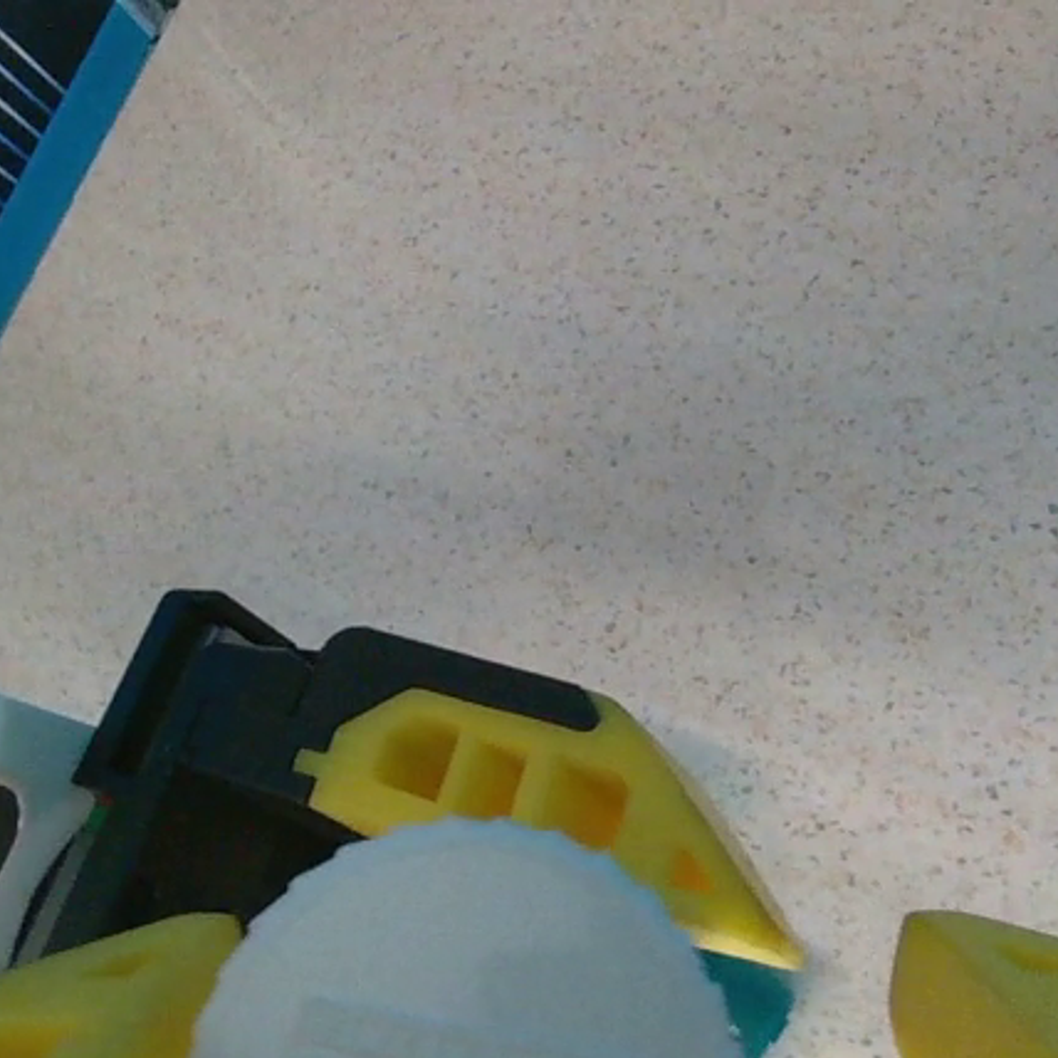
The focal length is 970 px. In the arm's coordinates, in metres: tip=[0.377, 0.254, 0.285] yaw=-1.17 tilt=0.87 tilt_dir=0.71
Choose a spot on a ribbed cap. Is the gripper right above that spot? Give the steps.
Ribbed cap: pixel (468, 1017)
Where the gripper would land: (569, 962)
Error right in the image: about 0.003 m
Error up in the image: about -0.004 m
Image right, in the arm's axes = (cos(yaw), sin(yaw)) = (cos(-1.17), sin(-1.17)) = (0.390, -0.921)
Image up, in the arm's axes = (-sin(yaw), cos(yaw)) = (0.921, 0.390)
Move = error right * image right + error up * image up = 0.003 * (0.390, -0.921) + (-0.004) * (0.921, 0.390) = (-0.003, -0.004) m
Goal = tip + move = (0.377, 0.254) + (-0.003, -0.004) = (0.374, 0.250) m
Distance to move = sqrt((-0.003)^2 + (-0.004)^2) = 0.005 m
Lined up (within 0.02 m)? 0.005 < 0.02, so yes
